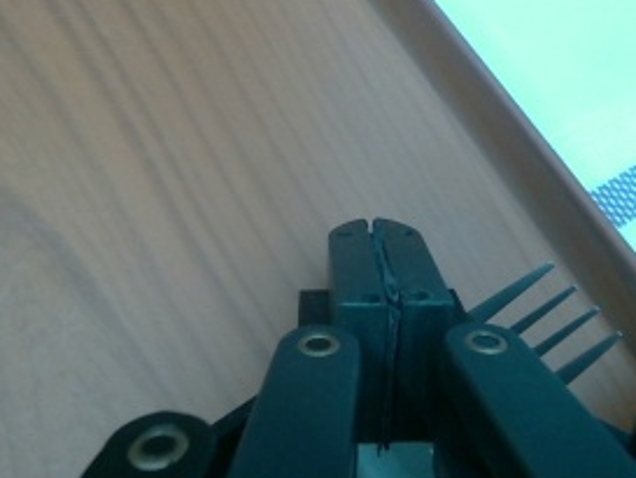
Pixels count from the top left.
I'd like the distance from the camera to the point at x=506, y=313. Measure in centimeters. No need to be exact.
11 cm
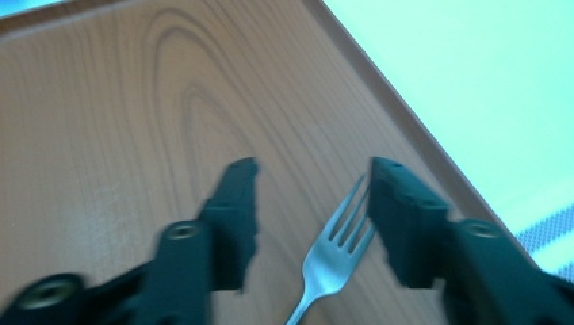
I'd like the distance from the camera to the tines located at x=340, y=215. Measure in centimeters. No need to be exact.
16 cm
